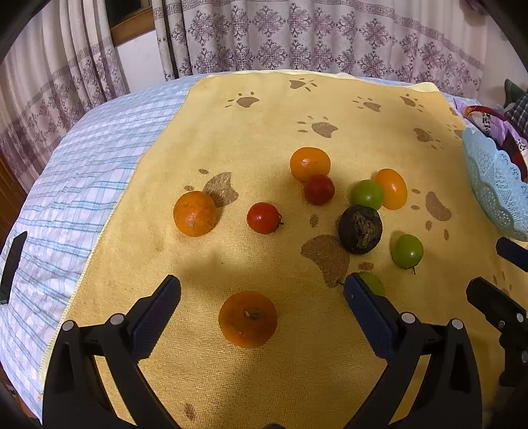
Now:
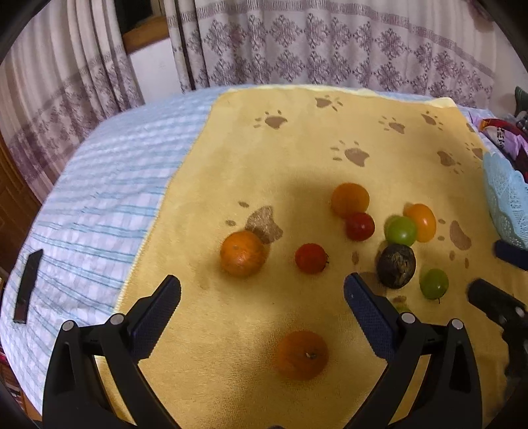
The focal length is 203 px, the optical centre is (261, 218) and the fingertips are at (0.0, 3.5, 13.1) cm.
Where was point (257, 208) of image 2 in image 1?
[216, 174]
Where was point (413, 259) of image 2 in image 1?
[378, 222]
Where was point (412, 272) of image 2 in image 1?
[377, 235]
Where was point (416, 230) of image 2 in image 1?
[382, 193]
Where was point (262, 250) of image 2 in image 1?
[213, 209]
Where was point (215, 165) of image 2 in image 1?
[183, 140]
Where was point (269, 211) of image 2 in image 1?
[227, 176]
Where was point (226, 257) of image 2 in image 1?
[177, 215]
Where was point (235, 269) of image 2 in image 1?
[185, 227]
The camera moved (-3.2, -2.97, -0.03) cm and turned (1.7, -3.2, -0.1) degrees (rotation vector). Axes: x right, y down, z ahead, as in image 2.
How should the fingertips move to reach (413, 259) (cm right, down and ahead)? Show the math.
Match in image 1: (378, 222)
Lens distortion: too large to triangulate
Depth: about 14.2 cm
Right of the camera: about 13.6 cm
Down from the camera: about 3.7 cm
From the fingertips = (right, down, depth) - fingertips = (13.6, 3.7, 14.2) - (0.0, 3.5, 13.1) = (13.6, 0.2, 1.1) cm
Would closing now pinch that exact spot? no
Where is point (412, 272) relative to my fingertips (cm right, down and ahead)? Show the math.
Match in image 1: (377, 235)
Lens distortion: too large to triangulate
Depth: about 13.9 cm
Right of the camera: about 13.3 cm
Down from the camera: about 4.8 cm
From the fingertips = (right, down, depth) - fingertips = (13.3, 4.8, 13.9) - (0.0, 3.5, 13.1) = (13.3, 1.3, 0.8) cm
Would closing now pinch that exact spot? no
